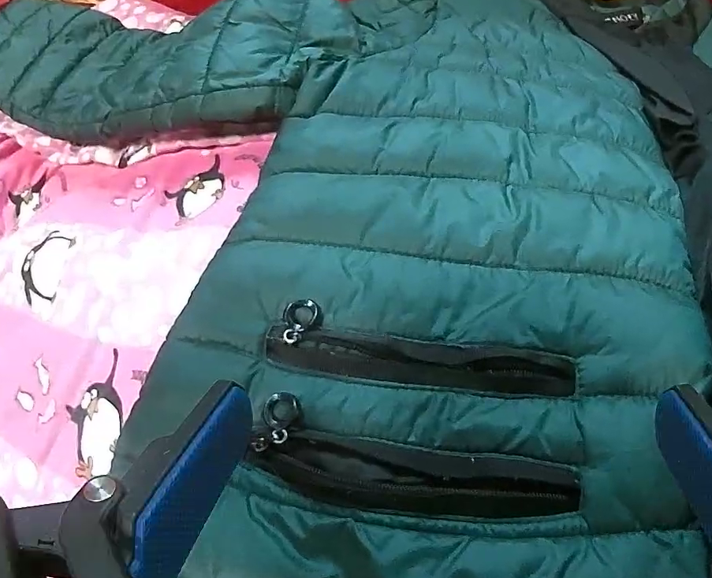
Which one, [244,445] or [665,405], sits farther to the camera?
[244,445]

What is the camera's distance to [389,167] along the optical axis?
22.6 cm

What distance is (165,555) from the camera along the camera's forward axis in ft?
0.24

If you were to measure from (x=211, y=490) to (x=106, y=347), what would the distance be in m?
0.15

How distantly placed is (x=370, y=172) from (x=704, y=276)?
0.528ft

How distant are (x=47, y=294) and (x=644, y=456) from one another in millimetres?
308

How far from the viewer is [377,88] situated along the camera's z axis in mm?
260

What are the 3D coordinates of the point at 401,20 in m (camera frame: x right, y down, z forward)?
(0.027, -0.203, 0.328)

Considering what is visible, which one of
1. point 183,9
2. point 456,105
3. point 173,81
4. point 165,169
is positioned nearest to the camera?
point 456,105

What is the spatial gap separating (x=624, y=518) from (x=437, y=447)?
0.07 metres

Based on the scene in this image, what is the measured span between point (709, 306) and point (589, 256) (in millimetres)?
57

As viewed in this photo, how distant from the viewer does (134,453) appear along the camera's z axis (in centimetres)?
16.0

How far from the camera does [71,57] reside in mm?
343

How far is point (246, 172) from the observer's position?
0.881 feet

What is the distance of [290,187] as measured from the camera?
0.746ft

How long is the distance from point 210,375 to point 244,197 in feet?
0.37

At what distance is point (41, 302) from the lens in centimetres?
24.9

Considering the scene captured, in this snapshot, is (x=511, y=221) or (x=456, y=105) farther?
(x=456, y=105)

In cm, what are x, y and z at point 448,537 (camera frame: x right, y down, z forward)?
(2.5, 7.6, 13.1)

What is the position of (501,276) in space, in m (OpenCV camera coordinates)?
(0.056, -0.005, 0.183)

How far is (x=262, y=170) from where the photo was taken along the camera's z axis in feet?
0.81

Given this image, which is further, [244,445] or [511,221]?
[511,221]

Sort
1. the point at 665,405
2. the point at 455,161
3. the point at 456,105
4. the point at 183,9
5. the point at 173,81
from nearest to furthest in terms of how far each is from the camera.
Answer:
the point at 665,405, the point at 455,161, the point at 456,105, the point at 173,81, the point at 183,9
